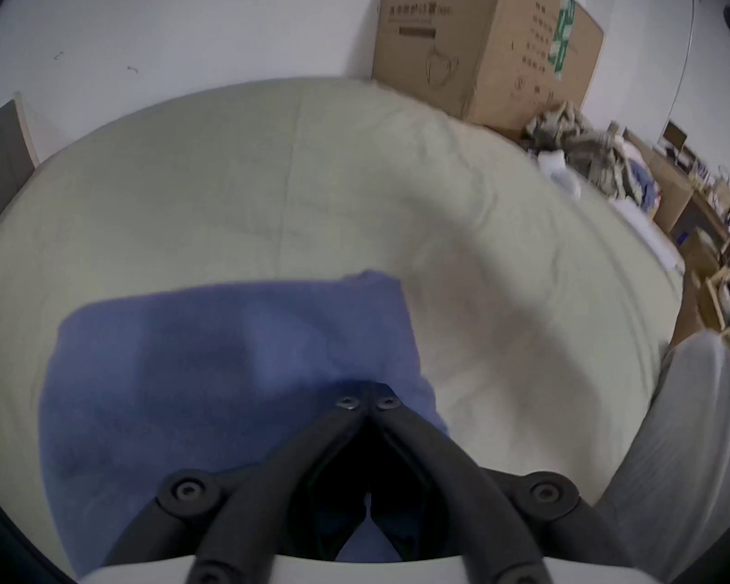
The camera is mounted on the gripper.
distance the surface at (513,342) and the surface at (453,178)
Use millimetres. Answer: about 227 millimetres
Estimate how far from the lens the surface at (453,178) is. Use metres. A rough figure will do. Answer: about 0.31 metres
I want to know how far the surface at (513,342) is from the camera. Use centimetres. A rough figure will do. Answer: about 18 centimetres
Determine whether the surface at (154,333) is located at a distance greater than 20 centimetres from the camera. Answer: no
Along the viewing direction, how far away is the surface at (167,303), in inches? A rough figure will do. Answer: about 6 inches
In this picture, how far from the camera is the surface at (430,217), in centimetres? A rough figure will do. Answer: about 25 centimetres
